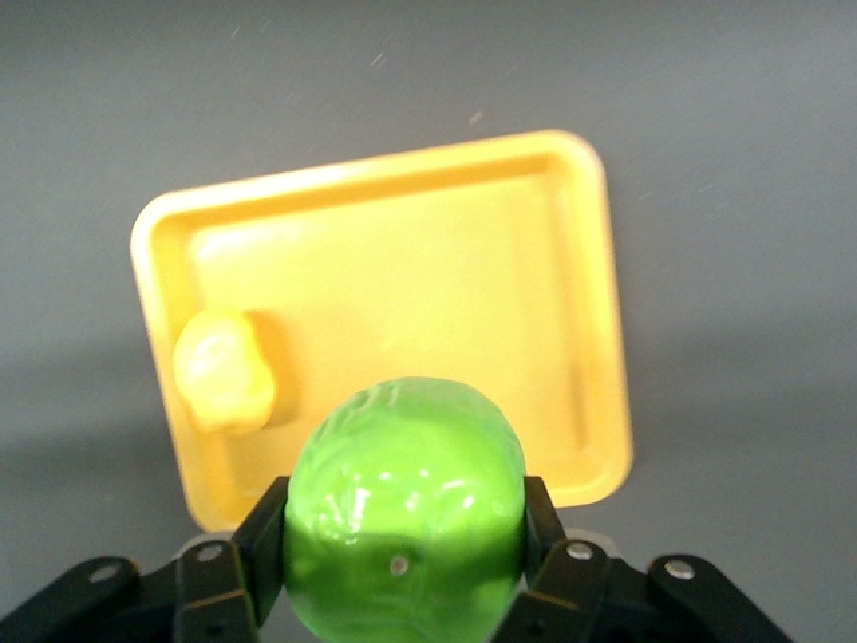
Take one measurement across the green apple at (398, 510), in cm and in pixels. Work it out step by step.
True span ≈ 5.8 cm
Endpoints: (285, 510), (524, 510)
Span in pixels = 524 - 285 = 239 px
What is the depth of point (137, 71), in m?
0.372
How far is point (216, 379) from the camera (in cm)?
33.9
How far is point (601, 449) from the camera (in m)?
0.372
